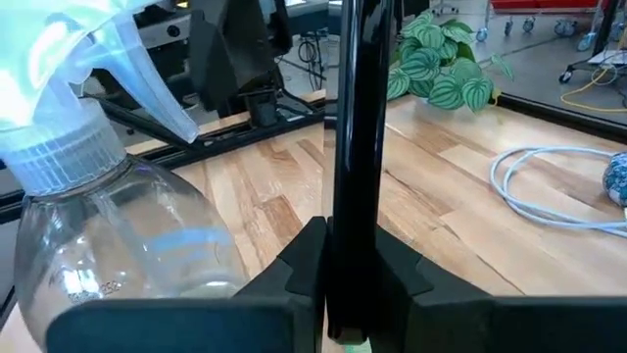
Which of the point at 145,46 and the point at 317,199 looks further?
the point at 317,199

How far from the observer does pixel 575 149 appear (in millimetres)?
404

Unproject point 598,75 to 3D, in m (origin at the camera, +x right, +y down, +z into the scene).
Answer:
(2.285, -0.812, 2.503)

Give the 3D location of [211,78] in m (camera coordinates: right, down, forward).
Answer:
(-0.046, -0.043, 0.139)

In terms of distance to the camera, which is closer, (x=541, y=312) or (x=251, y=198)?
(x=541, y=312)

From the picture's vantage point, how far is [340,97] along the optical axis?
0.075 meters

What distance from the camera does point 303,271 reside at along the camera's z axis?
65 mm

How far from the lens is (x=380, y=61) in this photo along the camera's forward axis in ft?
0.235

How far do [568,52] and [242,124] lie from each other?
383.4cm

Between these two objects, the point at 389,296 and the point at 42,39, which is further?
the point at 42,39

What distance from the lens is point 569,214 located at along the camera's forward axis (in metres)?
0.317

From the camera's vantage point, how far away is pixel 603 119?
0.420 meters

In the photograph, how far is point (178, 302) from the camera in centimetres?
3.3

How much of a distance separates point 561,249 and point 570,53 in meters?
3.863

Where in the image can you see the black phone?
(357, 147)

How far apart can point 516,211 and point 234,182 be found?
1.231 feet

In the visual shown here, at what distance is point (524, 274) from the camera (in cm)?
26.9

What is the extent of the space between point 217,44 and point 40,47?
0.101 m
